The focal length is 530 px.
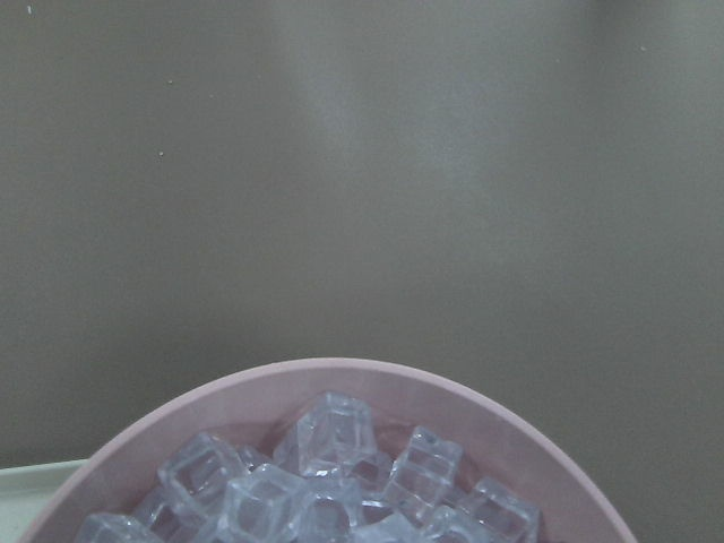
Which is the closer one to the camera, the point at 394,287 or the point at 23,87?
the point at 394,287

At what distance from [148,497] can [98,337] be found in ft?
0.39

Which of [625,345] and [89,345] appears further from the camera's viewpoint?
[625,345]

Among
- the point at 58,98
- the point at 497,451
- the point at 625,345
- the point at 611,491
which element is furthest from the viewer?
the point at 58,98

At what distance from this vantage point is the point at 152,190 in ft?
1.02

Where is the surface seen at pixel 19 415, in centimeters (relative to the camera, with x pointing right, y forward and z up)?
(-16.5, 25.2, -6.8)

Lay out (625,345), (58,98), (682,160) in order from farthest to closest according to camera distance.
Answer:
(682,160) > (58,98) > (625,345)

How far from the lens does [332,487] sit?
189 millimetres

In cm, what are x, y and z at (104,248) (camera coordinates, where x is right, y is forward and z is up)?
(-14.4, 29.3, 1.5)

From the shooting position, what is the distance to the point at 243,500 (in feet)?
0.59

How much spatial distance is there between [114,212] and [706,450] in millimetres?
349

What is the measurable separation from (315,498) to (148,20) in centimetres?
34.1

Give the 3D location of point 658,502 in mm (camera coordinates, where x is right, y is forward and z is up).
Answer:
(148, 262, -114)

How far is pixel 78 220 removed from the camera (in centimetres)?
29.9

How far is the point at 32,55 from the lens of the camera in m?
0.34

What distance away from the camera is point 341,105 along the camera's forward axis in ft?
1.15

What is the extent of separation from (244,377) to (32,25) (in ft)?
1.09

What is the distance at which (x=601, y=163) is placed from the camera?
13.73 inches

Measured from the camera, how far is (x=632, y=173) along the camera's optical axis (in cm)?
34.8

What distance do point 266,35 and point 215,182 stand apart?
5.00 inches

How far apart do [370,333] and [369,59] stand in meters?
0.20

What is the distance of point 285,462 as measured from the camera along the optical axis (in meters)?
0.20
